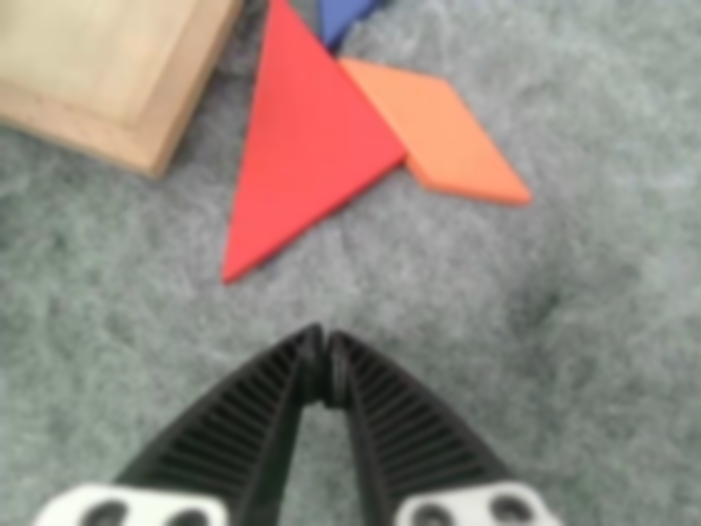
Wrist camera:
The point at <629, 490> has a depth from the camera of fifteen centimetres.
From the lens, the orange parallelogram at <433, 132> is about sixteen centimetres away.
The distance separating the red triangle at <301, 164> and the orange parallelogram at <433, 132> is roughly four centimetres.
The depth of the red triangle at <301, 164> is fifteen centimetres.
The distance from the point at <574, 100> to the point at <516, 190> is five centimetres.
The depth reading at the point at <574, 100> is eighteen centimetres.
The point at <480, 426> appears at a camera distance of fifteen centimetres.
